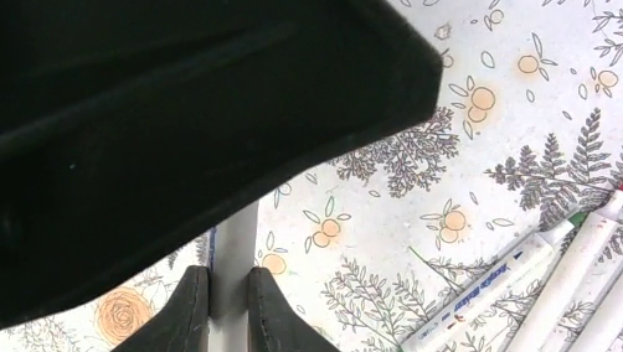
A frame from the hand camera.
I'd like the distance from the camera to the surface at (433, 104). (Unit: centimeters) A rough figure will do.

The depth is 10 centimeters.

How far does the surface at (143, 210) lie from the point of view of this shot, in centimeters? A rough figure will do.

Somewhere near 8 centimeters.

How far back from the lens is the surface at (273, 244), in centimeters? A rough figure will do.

I'd estimate 29 centimeters.

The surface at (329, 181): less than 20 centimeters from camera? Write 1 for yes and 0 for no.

0

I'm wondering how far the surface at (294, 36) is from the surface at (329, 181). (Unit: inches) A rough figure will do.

Best guess: 8 inches.

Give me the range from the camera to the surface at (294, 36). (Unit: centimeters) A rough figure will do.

Roughly 8 centimeters from the viewpoint.

